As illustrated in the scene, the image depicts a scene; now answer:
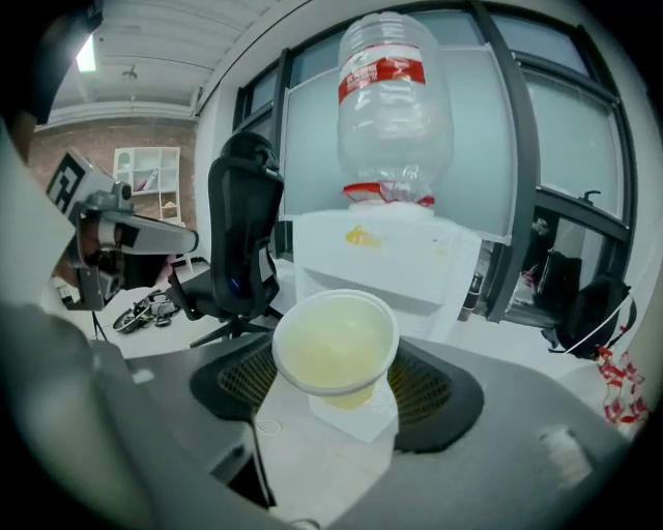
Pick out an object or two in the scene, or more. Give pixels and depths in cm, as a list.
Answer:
- cup (337,347): 8.8 cm
- dispenser (383,260): 20.5 cm

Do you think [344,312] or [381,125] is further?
[381,125]

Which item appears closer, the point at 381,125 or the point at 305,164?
the point at 381,125

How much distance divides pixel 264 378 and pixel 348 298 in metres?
0.068

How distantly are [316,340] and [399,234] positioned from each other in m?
0.158

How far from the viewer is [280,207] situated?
131.8cm

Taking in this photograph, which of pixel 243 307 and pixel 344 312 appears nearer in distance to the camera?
pixel 344 312

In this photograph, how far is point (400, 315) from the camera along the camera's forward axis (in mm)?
222

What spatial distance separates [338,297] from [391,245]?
12.6 centimetres

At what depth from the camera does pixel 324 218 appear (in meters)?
0.239

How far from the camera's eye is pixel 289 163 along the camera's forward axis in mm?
1165

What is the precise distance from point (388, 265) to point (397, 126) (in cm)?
21.1

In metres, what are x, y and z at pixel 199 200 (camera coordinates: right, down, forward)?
(-1.980, -0.925, 1.834)

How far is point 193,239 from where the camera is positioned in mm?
131

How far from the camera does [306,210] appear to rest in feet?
3.968

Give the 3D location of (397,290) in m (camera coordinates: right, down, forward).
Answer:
(0.090, 0.039, 0.206)

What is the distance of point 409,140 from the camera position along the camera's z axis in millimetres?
189

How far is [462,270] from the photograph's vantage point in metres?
0.158
